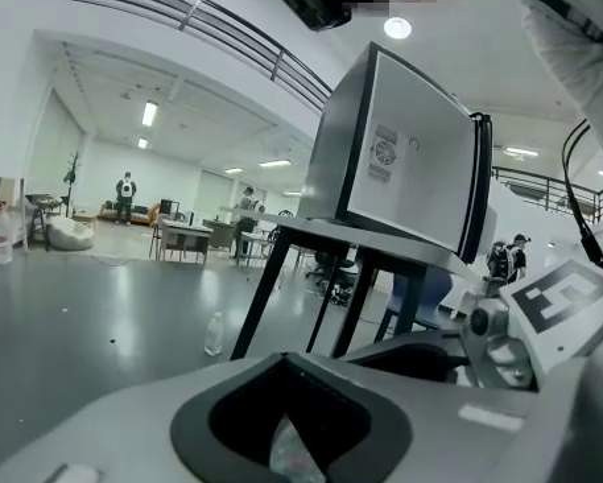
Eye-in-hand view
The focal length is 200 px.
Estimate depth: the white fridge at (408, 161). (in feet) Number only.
2.2
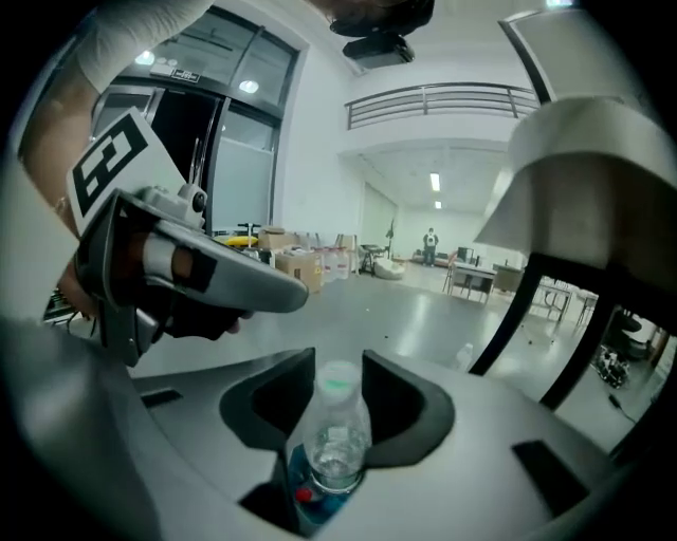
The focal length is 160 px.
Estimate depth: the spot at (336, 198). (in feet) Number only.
10.1
